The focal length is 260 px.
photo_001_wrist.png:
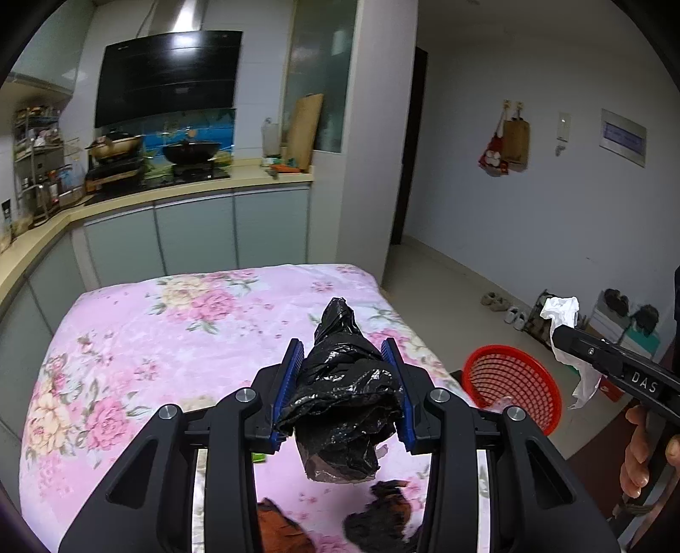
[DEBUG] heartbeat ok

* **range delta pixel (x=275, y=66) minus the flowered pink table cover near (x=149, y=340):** 89cm.
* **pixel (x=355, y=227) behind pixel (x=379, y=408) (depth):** 107cm.
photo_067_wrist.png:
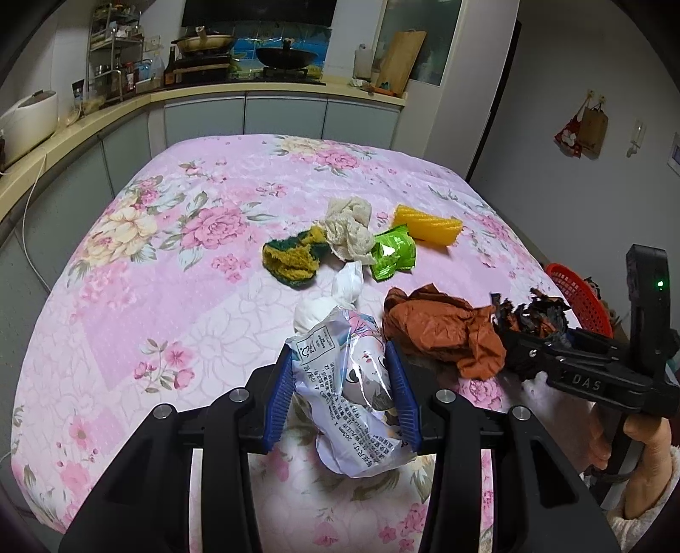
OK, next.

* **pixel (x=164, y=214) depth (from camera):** 25cm.
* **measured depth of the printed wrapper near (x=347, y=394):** 9cm.
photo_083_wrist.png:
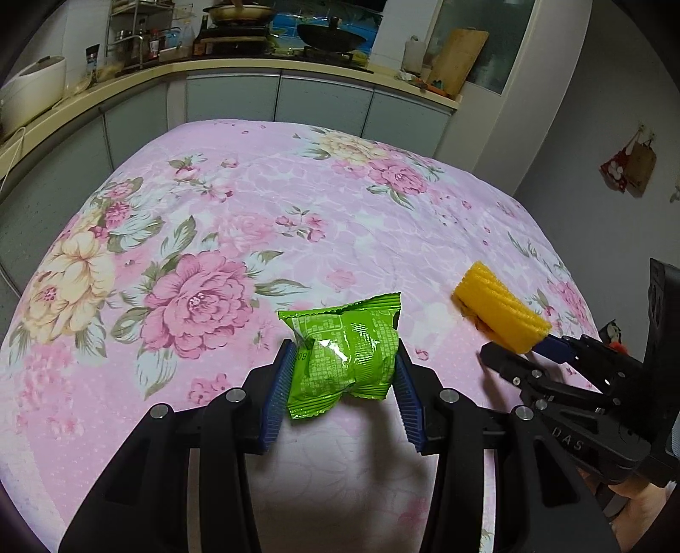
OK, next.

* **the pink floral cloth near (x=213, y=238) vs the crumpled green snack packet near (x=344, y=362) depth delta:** 8cm.
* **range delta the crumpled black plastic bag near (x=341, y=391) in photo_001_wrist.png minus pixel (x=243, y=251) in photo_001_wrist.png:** -112cm.
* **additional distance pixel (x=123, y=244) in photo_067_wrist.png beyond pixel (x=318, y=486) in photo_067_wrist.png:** 10cm.
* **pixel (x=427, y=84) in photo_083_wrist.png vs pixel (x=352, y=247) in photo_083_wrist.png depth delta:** 68cm.
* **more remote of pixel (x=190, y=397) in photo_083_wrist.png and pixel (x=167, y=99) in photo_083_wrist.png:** Pixel (x=167, y=99) in photo_083_wrist.png.
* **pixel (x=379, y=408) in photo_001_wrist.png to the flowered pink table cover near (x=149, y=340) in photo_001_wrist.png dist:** 39cm.
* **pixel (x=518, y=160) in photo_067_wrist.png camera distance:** 171cm.
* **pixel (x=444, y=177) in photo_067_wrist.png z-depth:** 50cm.
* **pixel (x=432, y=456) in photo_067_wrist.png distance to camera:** 13cm.
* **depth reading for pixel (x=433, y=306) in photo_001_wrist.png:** 170cm.
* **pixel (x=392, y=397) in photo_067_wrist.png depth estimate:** 9cm.
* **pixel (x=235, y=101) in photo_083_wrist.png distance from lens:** 75cm.
